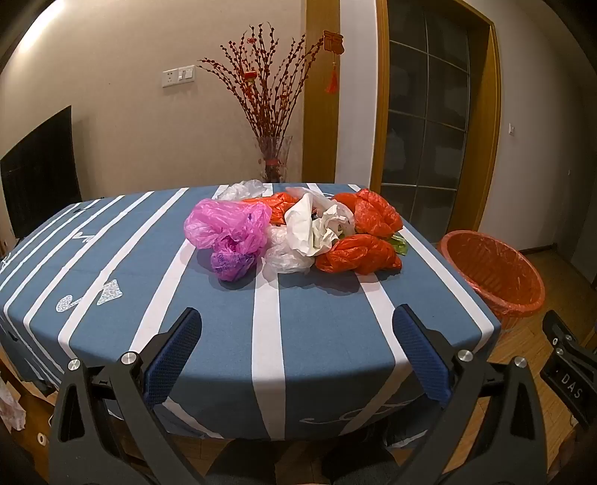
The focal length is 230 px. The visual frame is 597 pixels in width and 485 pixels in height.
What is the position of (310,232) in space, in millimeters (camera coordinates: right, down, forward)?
(16, -13, 287)

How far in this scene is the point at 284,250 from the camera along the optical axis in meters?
0.30

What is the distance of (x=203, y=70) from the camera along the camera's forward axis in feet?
2.53

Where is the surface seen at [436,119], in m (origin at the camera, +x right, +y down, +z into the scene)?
(0.985, -0.874, 1.248)

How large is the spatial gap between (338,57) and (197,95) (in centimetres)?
67.2

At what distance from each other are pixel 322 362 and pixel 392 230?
0.24m

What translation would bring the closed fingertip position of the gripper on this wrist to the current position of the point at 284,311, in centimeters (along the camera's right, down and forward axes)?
(-1.4, 4.0, 11.0)

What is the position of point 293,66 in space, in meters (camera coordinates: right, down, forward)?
(-0.019, -0.789, 0.813)

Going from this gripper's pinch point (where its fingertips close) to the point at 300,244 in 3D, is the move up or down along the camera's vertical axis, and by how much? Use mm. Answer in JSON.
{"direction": "up", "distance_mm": 32}

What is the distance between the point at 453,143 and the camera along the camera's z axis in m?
1.34

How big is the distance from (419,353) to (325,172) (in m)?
1.08

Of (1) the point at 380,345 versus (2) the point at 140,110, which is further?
(2) the point at 140,110

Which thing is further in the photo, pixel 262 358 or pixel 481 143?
pixel 481 143

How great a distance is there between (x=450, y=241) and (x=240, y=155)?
0.94 meters

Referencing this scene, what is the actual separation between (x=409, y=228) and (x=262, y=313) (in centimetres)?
35.4

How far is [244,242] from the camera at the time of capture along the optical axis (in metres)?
0.28

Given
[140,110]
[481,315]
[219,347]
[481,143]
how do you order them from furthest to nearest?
[481,143] → [140,110] → [481,315] → [219,347]

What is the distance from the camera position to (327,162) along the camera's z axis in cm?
105.7

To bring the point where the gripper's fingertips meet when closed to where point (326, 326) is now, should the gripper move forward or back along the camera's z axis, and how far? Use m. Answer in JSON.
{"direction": "forward", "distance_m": 0.093}

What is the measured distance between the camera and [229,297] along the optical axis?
256mm

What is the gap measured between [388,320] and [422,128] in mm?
1570

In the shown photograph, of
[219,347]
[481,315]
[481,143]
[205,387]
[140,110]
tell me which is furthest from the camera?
[481,143]

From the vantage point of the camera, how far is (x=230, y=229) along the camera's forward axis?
28.1 centimetres

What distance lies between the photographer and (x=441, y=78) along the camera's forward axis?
1.08 meters

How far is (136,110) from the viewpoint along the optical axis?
792mm

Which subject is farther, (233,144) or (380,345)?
(233,144)

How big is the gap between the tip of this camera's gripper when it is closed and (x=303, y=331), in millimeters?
103
